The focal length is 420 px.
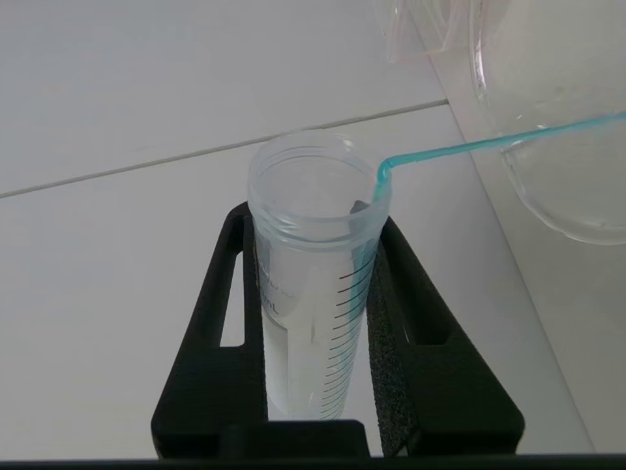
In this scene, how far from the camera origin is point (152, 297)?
1.098 feet

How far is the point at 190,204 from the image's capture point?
362 millimetres

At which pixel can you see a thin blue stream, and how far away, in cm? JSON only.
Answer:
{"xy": [483, 143], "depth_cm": 34.7}

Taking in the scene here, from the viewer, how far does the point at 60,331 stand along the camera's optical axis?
1.069 ft

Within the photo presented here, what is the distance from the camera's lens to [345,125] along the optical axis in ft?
1.28

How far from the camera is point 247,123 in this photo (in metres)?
0.39

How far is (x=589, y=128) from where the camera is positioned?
0.819 ft

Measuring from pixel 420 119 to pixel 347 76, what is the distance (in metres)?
0.08

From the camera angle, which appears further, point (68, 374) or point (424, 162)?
point (424, 162)

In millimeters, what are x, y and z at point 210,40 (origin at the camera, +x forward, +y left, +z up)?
(425, 107, 201)

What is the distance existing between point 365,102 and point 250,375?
36.4cm

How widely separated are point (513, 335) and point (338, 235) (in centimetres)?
26.5

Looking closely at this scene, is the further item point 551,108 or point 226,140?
point 226,140

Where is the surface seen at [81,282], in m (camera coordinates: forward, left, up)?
(0.339, 0.196, -0.040)

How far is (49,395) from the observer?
0.31 meters

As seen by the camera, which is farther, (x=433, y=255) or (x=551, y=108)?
(x=433, y=255)

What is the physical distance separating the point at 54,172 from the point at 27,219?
5.0cm

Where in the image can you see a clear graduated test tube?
[313, 261]

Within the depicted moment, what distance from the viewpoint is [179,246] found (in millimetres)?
349
